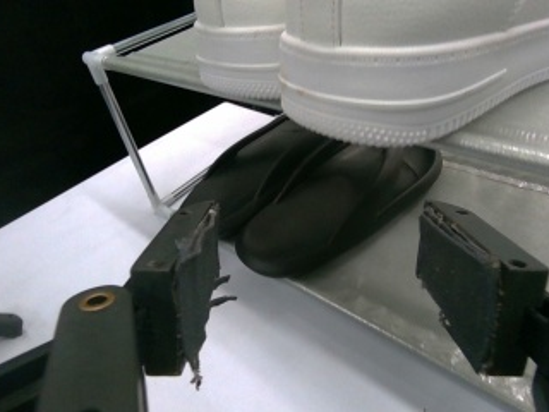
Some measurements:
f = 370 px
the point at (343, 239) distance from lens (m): 0.343
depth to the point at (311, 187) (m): 0.392
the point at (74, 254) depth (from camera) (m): 0.427
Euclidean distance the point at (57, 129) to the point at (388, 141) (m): 1.264
